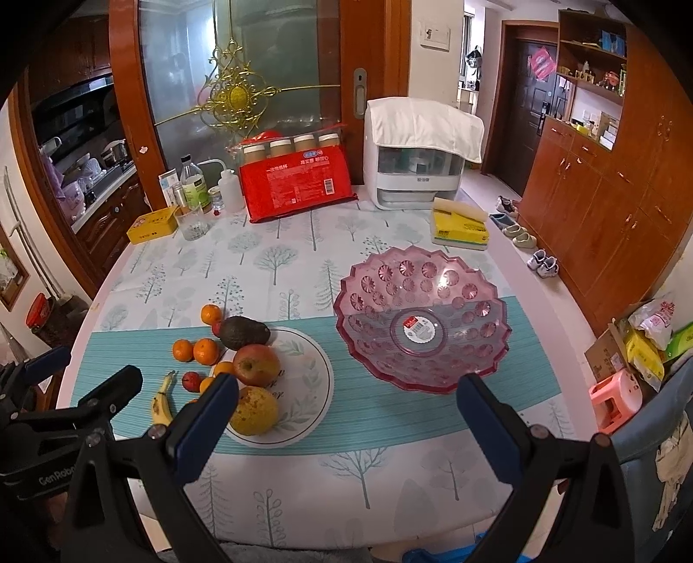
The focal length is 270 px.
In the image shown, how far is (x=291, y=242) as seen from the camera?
0.601 m

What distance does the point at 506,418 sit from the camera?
75mm

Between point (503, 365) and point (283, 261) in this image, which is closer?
point (503, 365)

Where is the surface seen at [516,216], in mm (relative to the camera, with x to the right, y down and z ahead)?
(1566, -754, 2009)

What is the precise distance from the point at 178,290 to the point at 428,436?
0.567 m

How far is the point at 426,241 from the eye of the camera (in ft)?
1.982

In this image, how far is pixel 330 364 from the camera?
0.404 meters

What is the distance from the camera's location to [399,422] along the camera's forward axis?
339 millimetres

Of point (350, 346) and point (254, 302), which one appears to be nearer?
point (350, 346)

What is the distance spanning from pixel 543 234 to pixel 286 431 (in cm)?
229.5

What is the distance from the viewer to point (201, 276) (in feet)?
1.753

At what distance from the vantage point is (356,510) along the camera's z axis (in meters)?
0.258

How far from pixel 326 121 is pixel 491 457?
859mm

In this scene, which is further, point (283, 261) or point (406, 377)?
point (283, 261)

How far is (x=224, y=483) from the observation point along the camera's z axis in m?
0.272

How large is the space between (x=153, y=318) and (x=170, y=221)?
35.6 centimetres

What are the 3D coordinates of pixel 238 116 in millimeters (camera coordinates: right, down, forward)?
(-326, -541, 601)

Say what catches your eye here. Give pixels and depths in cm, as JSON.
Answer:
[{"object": "pink bowl", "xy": [422, 318], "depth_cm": 45.1}]
